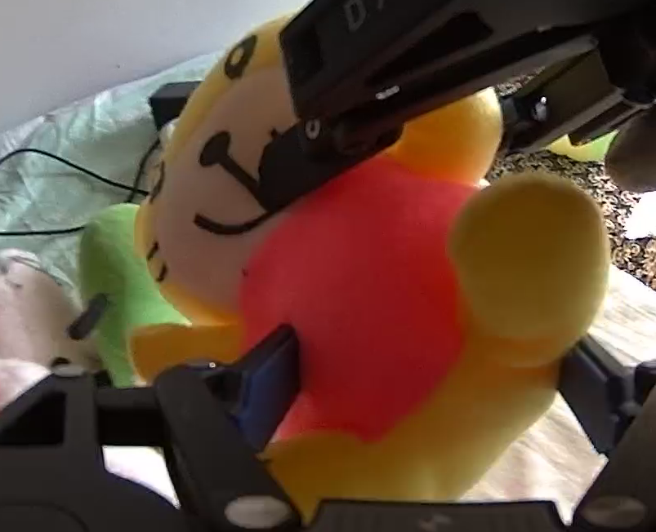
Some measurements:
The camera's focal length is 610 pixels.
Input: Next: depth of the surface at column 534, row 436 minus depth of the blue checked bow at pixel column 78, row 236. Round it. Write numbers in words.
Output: No blue checked bow visible.
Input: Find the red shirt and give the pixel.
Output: column 372, row 288
